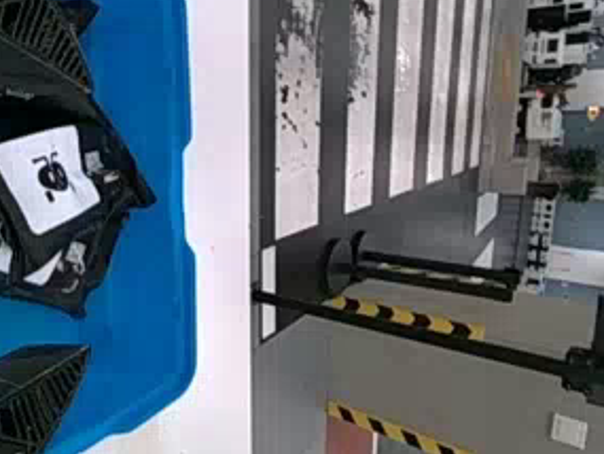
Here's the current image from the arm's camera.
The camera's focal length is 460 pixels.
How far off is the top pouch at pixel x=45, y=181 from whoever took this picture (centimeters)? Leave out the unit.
27
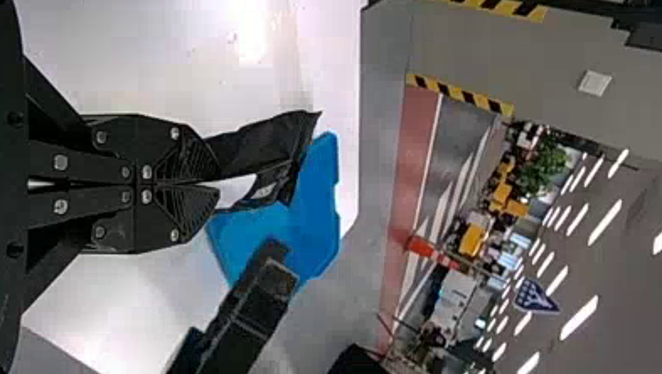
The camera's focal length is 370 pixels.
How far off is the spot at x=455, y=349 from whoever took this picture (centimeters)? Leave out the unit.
742
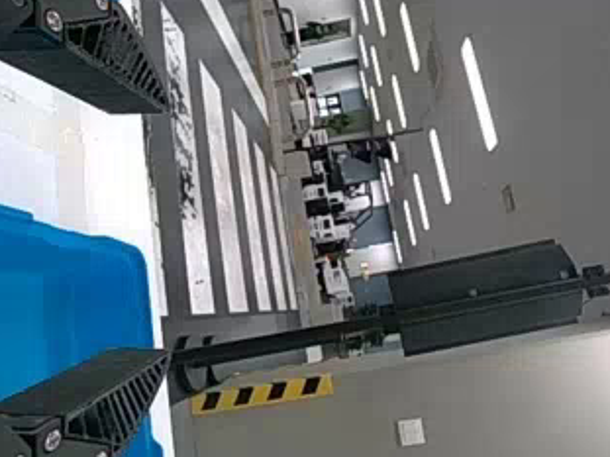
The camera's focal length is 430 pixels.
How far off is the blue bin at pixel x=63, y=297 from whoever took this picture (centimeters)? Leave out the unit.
44
